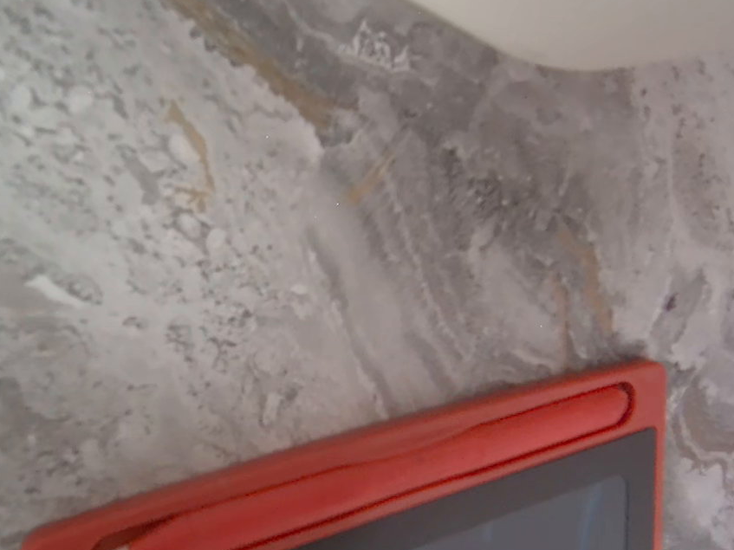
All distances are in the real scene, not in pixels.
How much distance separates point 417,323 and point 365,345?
0.48 inches

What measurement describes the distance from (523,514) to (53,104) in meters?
0.120

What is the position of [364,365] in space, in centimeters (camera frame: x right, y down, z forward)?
(-0.1, 1.7, 11.3)

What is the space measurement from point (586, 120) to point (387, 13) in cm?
5.2

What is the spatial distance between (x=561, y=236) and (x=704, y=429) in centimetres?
7.3

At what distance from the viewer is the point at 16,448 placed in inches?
3.21

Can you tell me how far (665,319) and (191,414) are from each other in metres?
0.119

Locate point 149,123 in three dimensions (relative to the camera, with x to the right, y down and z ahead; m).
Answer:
(-0.035, -0.022, 0.090)

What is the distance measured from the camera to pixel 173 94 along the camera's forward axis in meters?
0.092

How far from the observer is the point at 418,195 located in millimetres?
117

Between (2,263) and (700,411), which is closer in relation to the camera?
(2,263)

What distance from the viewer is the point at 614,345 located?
14.8 centimetres

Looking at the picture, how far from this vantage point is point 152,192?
91 millimetres

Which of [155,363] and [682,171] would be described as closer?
[155,363]

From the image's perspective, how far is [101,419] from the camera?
3.47 inches

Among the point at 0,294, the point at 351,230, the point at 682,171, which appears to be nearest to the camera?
the point at 0,294

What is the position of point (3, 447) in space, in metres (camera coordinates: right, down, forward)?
(-0.056, 0.025, 0.081)

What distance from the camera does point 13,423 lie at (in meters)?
0.081

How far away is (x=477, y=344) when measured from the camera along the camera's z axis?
5.00 inches

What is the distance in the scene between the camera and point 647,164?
14.8cm

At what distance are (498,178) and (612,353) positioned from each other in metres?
0.052

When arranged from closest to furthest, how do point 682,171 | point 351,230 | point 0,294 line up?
point 0,294
point 351,230
point 682,171
